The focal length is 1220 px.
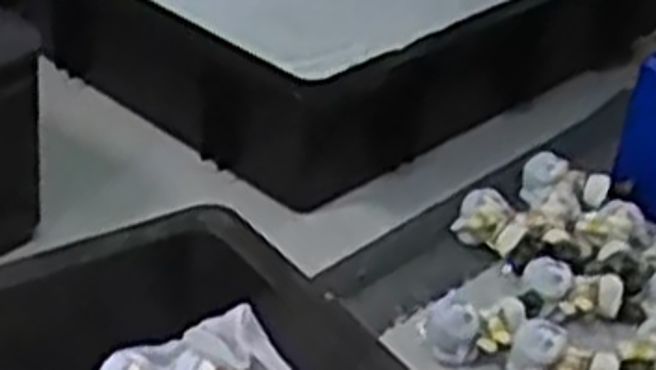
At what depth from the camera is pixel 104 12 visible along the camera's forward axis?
2.467 feet

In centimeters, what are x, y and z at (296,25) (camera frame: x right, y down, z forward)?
(-2.3, -11.3, 86.7)

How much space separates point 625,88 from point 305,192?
22.1 centimetres

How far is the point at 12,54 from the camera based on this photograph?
0.588 metres

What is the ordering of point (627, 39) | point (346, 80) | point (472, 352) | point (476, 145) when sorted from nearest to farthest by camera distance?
1. point (472, 352)
2. point (346, 80)
3. point (476, 145)
4. point (627, 39)

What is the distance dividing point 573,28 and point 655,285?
227mm

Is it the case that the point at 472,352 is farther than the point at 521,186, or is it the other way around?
the point at 521,186

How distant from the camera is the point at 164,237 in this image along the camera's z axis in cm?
53.1

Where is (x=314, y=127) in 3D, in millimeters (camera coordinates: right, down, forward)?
(-7, -32, 674)

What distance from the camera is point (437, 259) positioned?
2.215 ft

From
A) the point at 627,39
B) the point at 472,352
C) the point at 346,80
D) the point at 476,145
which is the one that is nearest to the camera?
the point at 472,352

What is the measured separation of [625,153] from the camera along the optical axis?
0.742 m

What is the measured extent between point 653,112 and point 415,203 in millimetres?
140

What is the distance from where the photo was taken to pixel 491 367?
594 millimetres

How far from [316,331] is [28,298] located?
0.143 metres

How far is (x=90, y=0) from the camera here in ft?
2.483

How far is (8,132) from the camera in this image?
2.070 ft

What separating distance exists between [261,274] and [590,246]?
0.729ft

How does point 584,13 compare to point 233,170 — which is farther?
point 584,13

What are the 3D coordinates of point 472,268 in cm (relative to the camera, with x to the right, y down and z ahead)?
(7.6, 4.4, 65.6)

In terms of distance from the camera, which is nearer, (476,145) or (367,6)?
(476,145)

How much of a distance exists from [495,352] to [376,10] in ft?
1.113

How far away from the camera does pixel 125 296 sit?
55.1cm
